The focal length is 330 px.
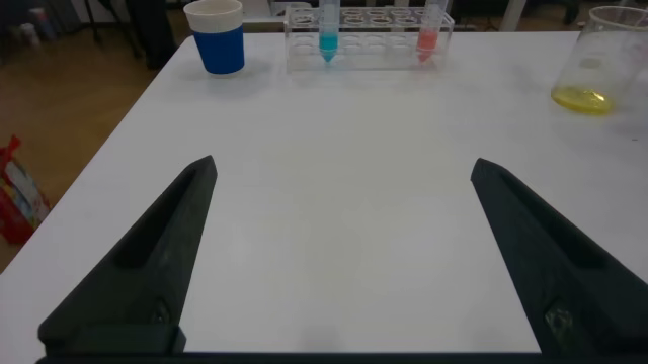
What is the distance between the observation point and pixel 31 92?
1.91 m

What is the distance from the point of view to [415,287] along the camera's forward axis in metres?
0.24

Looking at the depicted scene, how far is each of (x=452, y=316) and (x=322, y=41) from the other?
39.5cm

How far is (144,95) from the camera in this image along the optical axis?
44.4 centimetres

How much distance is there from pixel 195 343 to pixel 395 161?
246mm

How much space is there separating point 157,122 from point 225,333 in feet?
0.93

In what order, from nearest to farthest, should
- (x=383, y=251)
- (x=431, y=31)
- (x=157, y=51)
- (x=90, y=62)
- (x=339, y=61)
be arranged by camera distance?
(x=383, y=251)
(x=431, y=31)
(x=339, y=61)
(x=157, y=51)
(x=90, y=62)

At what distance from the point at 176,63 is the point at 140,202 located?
0.991 ft

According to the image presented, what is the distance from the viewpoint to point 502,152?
0.36 metres

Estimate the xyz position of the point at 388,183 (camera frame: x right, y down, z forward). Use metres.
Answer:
(0.069, 0.003, 0.322)

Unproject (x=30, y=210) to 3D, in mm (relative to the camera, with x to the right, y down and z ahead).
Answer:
(-961, 100, 1081)

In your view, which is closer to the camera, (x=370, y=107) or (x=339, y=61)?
(x=370, y=107)

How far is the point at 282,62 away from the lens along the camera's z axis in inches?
20.68

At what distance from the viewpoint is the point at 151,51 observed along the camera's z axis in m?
1.99

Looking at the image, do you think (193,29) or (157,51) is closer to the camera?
(193,29)

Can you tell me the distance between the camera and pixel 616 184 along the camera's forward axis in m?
0.32

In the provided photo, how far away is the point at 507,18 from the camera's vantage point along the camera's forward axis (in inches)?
67.34

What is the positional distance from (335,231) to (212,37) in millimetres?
322

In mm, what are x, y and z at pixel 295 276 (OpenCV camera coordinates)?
(-18, 73, 250)

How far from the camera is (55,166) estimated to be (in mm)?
1434

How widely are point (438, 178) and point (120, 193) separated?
0.31 m

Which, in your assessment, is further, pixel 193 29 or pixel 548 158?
pixel 193 29

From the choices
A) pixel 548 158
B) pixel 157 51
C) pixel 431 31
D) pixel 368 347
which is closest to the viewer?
pixel 368 347
